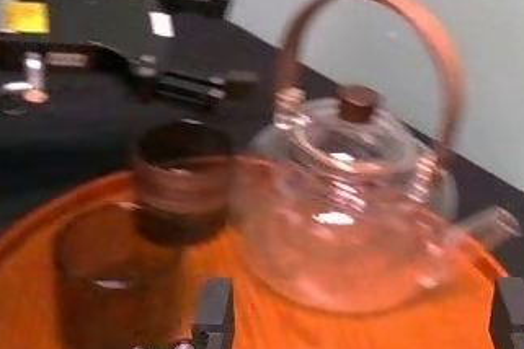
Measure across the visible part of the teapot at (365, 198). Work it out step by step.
Actual size ~ 18.9 cm
Edges: (300, 12), (402, 303)
Size in pixels = sqrt((402 - 300)**2 + (303 - 12)**2) = 308 px
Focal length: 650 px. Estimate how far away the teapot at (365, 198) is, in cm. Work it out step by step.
Depth = focal length * actual size / size in pixels = 650 * 18.9 / 308 = 39.9 cm
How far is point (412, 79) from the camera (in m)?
0.65
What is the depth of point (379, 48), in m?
0.68
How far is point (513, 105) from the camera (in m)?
0.57
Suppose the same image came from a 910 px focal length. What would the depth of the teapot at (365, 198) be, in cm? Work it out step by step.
Depth = focal length * actual size / size in pixels = 910 * 18.9 / 308 = 55.8 cm
